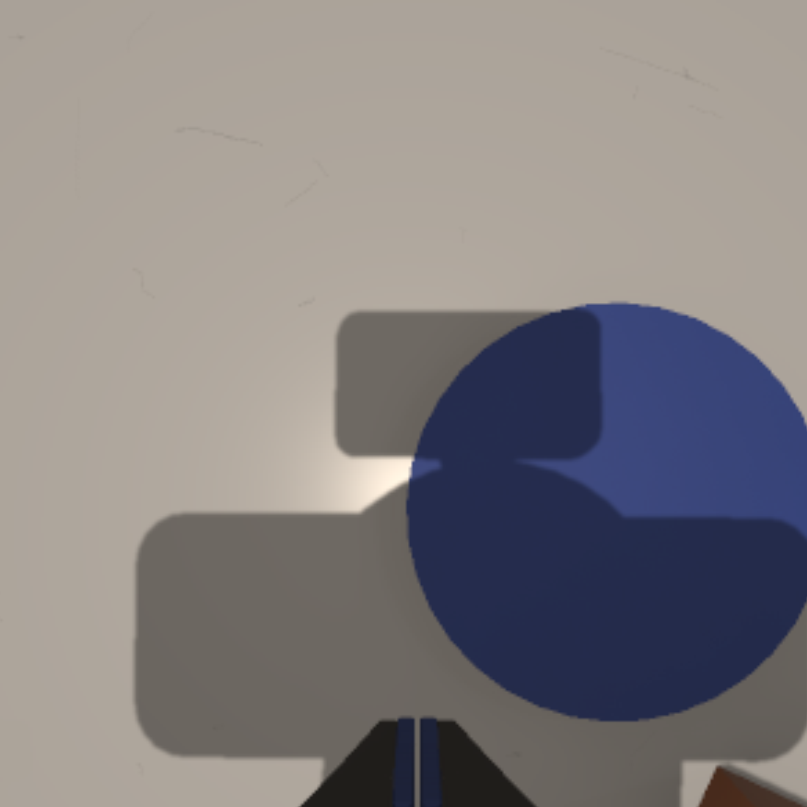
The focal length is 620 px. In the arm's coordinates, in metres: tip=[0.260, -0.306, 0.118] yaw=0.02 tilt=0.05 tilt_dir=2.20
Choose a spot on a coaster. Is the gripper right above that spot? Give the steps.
Coaster: pixel (617, 512)
Spot straight below the gripper: (423, 647)
Offset right in the image ≈ 0.043 m
Offset up in the image ≈ 0.031 m
Image right, in the arm's axes = (cos(yaw), sin(yaw)) = (cos(0.02), sin(0.02)) = (1.000, 0.020)
Image up, in the arm's axes = (-sin(yaw), cos(yaw)) = (-0.020, 1.000)
Move = offset right × image right + offset up × image up = 0.043 × (1.000, 0.020) + 0.031 × (-0.020, 1.000) = (0.042, 0.032) m
New position = tip + move = (0.260, -0.306) + (0.042, 0.032) = (0.302, -0.274) m
Length of the move = √(0.042² + 0.032²) = 0.053 m
Lined up (within 0.02 m)? 0.053 ≥ 0.02, so no
